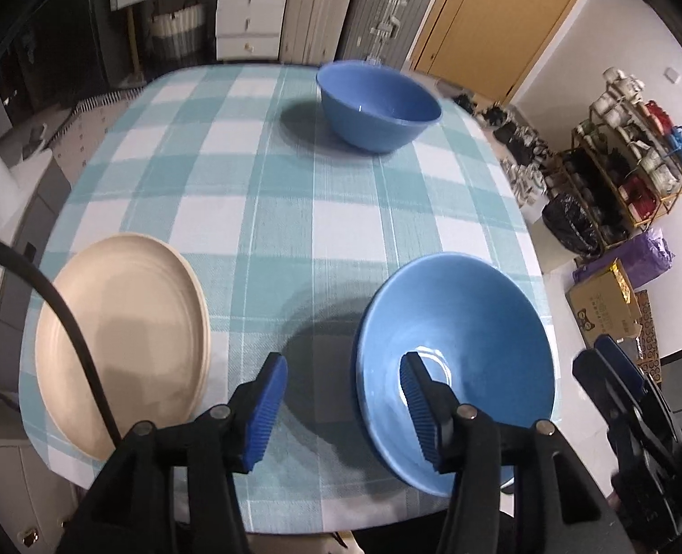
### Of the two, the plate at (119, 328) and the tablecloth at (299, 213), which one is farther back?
tablecloth

